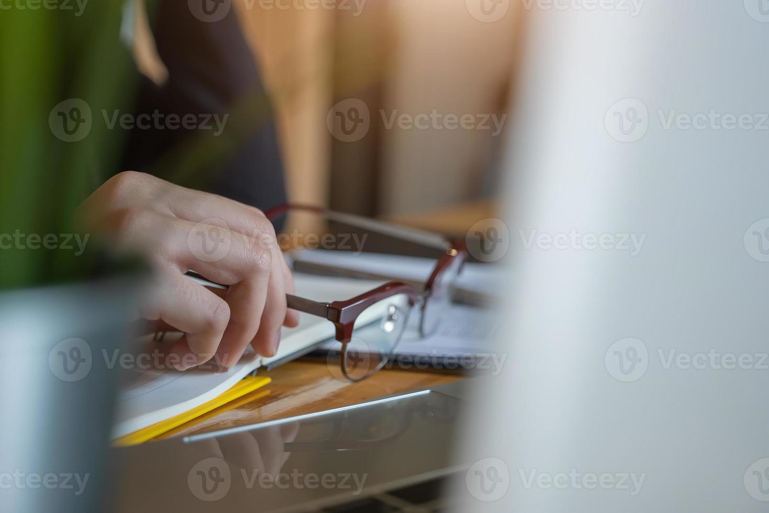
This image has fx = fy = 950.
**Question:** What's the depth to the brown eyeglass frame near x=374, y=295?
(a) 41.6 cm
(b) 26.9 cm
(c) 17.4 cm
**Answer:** a

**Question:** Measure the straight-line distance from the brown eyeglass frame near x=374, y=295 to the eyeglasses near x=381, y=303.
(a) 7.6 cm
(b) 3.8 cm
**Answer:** b

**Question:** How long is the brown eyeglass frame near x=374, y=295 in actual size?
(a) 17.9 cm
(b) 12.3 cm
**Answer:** b

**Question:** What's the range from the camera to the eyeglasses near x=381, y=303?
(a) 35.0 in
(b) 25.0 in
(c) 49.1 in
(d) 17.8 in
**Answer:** d

